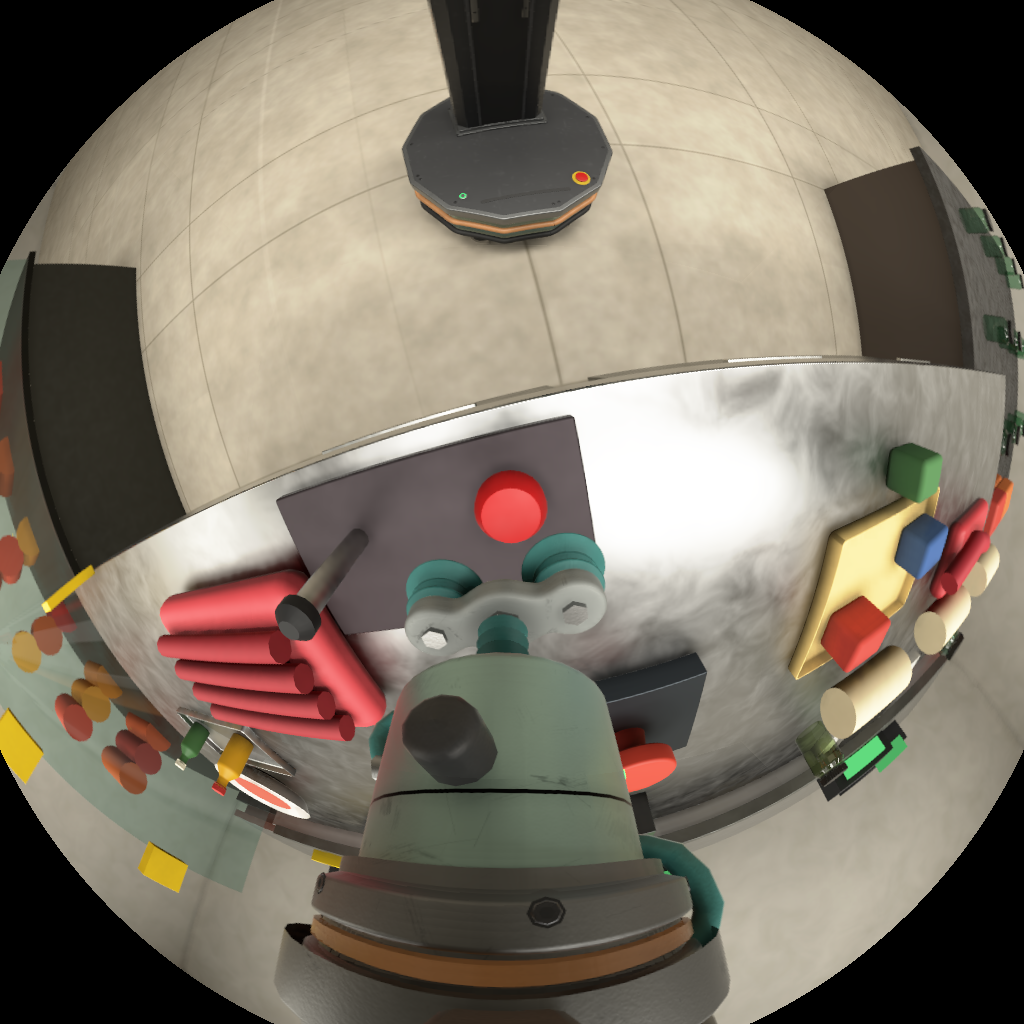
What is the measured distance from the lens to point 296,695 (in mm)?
223

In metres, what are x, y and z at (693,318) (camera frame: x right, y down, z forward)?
(0.621, -0.662, 0.918)

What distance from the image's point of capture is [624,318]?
93.1 cm

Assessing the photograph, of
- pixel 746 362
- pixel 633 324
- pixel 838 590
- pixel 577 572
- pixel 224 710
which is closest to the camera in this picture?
pixel 577 572

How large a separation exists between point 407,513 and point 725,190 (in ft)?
5.191

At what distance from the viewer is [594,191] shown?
0.580 m

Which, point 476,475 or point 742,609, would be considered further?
point 742,609

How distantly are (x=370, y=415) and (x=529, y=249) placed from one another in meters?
0.752

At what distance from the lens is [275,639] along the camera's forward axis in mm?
197

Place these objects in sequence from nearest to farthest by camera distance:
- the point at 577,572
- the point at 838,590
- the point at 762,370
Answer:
the point at 577,572, the point at 762,370, the point at 838,590

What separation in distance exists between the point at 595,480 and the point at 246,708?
384 mm

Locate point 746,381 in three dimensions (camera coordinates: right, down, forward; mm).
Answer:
(170, -95, 193)

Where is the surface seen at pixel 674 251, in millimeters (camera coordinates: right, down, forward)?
(552, -885, 824)

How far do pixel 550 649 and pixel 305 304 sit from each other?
1270mm

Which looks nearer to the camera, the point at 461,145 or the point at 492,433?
the point at 492,433

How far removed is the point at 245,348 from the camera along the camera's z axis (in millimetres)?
907

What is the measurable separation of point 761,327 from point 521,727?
4.827ft

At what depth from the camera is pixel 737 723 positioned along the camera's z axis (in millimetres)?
371

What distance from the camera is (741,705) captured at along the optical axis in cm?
34.9

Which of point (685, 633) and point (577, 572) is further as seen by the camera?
point (685, 633)

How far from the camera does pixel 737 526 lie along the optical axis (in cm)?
23.8

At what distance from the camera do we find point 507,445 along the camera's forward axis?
20.0cm

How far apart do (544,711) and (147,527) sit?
6.097 ft
